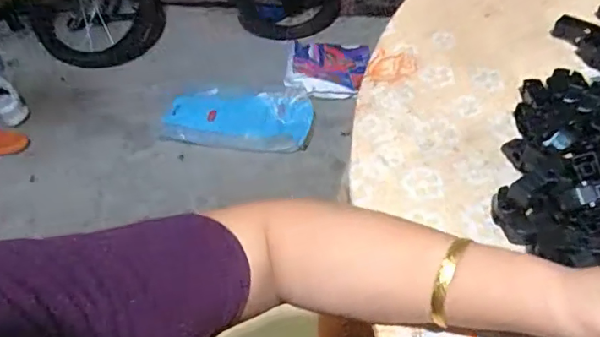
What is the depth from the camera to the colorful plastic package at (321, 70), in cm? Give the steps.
Edge pixels: (286, 69), (366, 69)
Real span across the line of sight ≈ 25.9 cm
Apparent span = 366 − 286 = 80 px
Focal length ≈ 520 px
Distance from the camera = focal length × real span ÷ apparent span = 520 × 25.9 ÷ 80 = 168.3 cm
